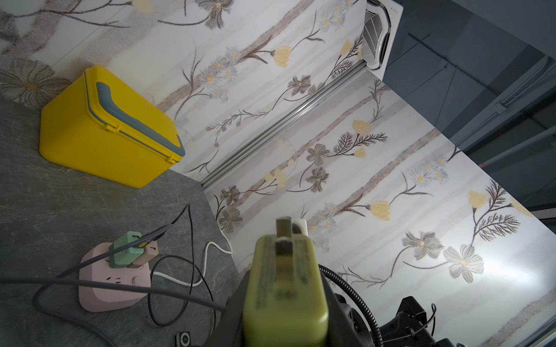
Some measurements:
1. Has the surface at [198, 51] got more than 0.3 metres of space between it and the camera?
yes
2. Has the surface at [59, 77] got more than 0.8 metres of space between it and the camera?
no
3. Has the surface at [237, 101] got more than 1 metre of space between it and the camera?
no
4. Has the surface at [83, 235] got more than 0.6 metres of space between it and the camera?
no
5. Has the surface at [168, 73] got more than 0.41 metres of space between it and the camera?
yes
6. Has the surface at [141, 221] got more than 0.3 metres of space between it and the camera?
yes
